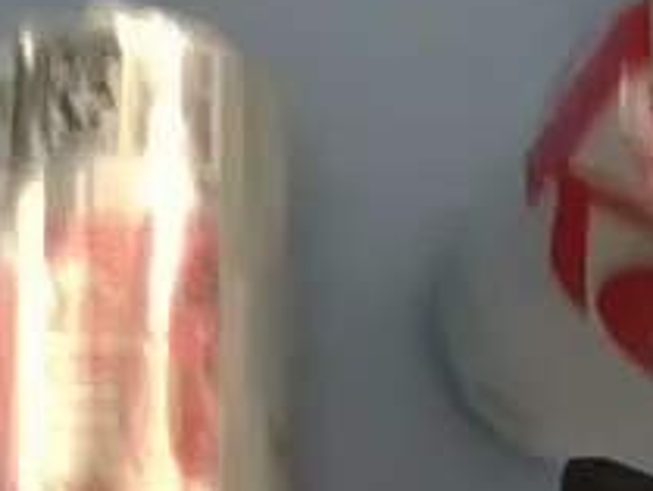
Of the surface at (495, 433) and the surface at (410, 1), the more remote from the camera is the surface at (410, 1).
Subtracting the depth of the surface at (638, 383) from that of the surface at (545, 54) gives 4.0 in.
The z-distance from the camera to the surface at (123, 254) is 6.3 in.
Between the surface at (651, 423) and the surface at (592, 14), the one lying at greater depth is the surface at (592, 14).
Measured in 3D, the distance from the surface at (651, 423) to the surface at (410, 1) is 5.1 in.
